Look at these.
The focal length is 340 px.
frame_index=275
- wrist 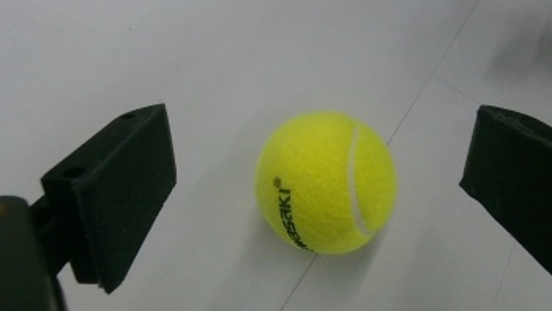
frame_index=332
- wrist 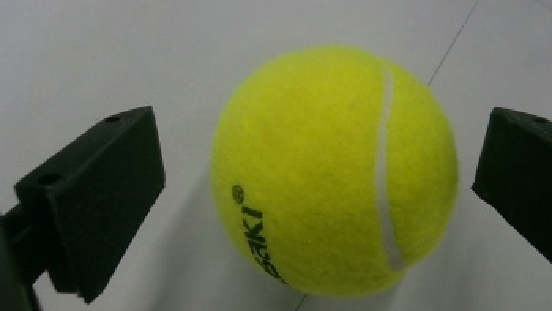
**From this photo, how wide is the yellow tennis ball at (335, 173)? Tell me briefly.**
The width of the yellow tennis ball at (335, 173) is 2.2 in.

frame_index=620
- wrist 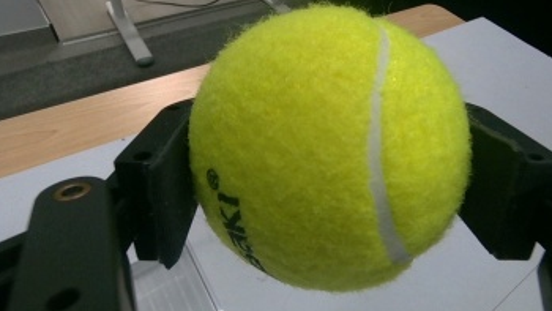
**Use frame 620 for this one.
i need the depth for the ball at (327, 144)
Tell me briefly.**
The ball at (327, 144) is at a depth of 2.0 in.

